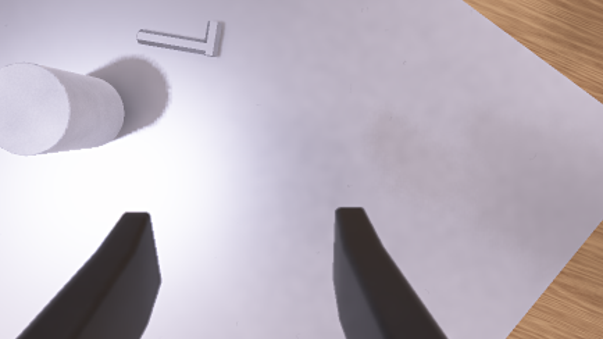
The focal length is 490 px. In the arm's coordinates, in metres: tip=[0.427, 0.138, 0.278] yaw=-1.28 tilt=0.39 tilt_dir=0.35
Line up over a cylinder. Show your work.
Cylinder: at (49, 110)
Spot straight below the gripper: (274, 172)
Error right in the image ≈ -0.107 m
Error up in the image ≈ 0.040 m
Image right, in the arm's axes = (cos(yaw), sin(yaw)) = (cos(-1.28), sin(-1.28)) = (0.287, -0.958)
Image up, in the arm's axes = (-sin(yaw), cos(yaw)) = (0.958, 0.287)
Move = error right · image right + error up · image up = -0.107 · (0.287, -0.958) + 0.040 · (0.958, 0.287) = (0.008, 0.114) m
Goal = tip + move = (0.427, 0.138) + (0.008, 0.114) = (0.435, 0.252) m
Length of the move = √(0.008² + 0.114²) = 0.114 m
Lined up before moving (within 0.02 m)? 0.114 ≥ 0.02, so no
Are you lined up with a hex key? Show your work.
Hex key: at (184, 40)
Spot straight below the gripper: (274, 172)
Error right in the image ≈ -0.054 m
Error up in the image ≈ 0.083 m
Image right, in the arm's axes = (cos(yaw), sin(yaw)) = (cos(-1.28), sin(-1.28)) = (0.287, -0.958)
Image up, in the arm's axes = (-sin(yaw), cos(yaw)) = (0.958, 0.287)
Move = error right · image right + error up · image up = -0.054 · (0.287, -0.958) + 0.083 · (0.958, 0.287) = (0.064, 0.076) m
Goal = tip + move = (0.427, 0.138) + (0.064, 0.076) = (0.491, 0.214) m
Length of the move = √(0.064² + 0.076²) = 0.099 m
Lined up (within 0.02 m)? 0.099 ≥ 0.02, so no
